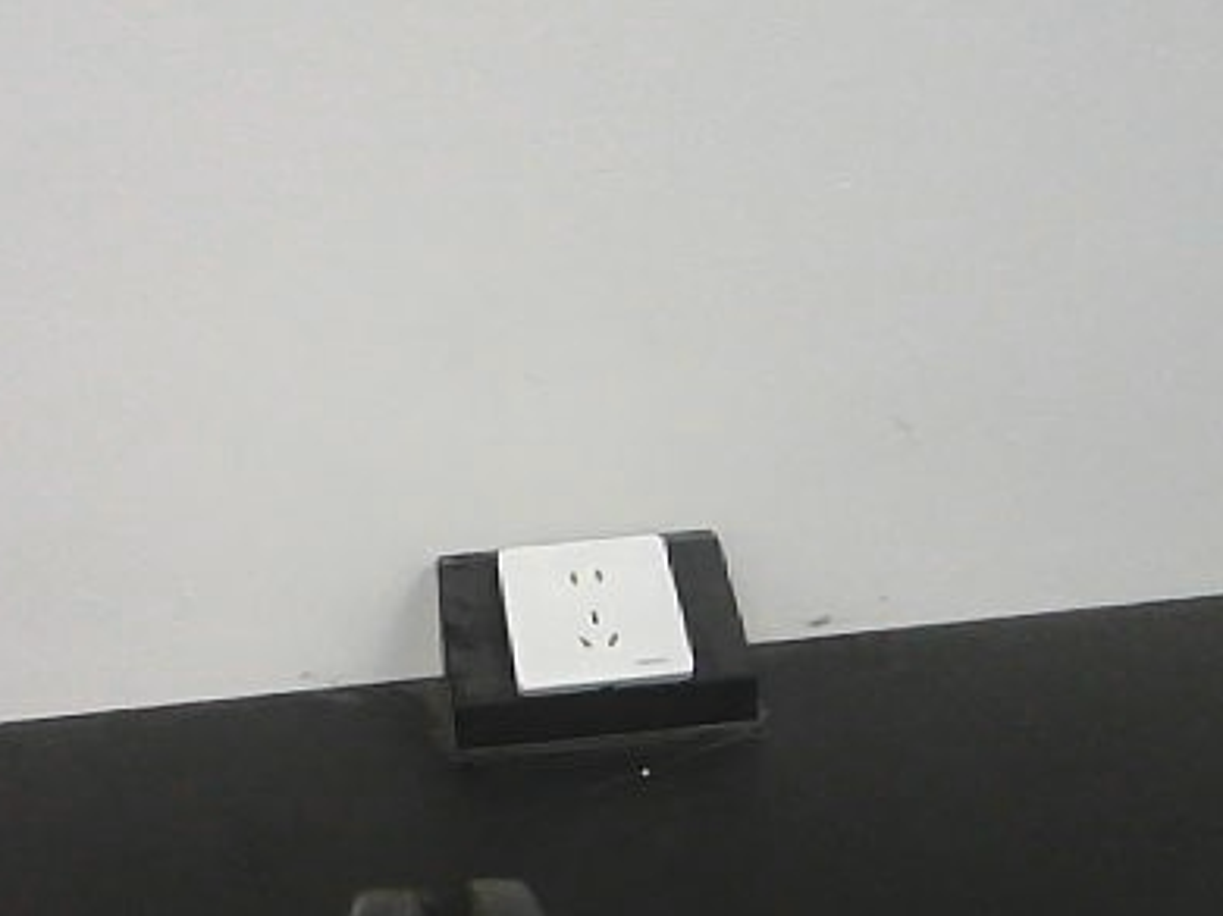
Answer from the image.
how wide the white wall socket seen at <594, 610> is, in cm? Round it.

Approximately 8 centimetres.

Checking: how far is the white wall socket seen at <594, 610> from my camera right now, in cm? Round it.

Somewhere near 76 centimetres.

